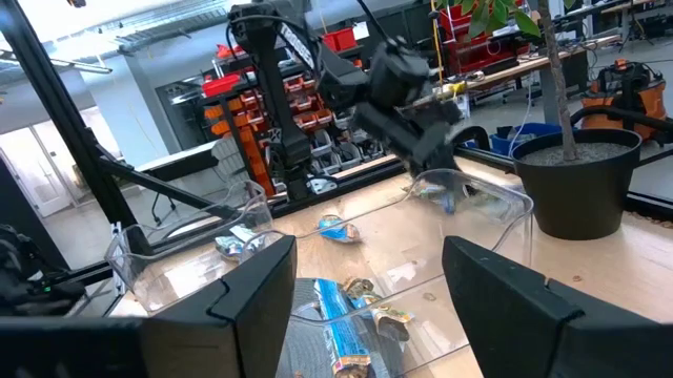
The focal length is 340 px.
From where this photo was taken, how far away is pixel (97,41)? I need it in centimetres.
Maybe 442.6 centimetres.
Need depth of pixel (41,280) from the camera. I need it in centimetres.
I'd estimate 74.3 centimetres.
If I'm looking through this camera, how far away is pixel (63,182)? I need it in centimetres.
Roughly 409.5 centimetres from the viewpoint.
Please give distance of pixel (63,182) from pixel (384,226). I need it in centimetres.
~492.8 centimetres
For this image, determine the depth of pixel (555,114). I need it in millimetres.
I'd estimate 2873 millimetres.
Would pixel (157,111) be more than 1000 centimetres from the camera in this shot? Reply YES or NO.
NO
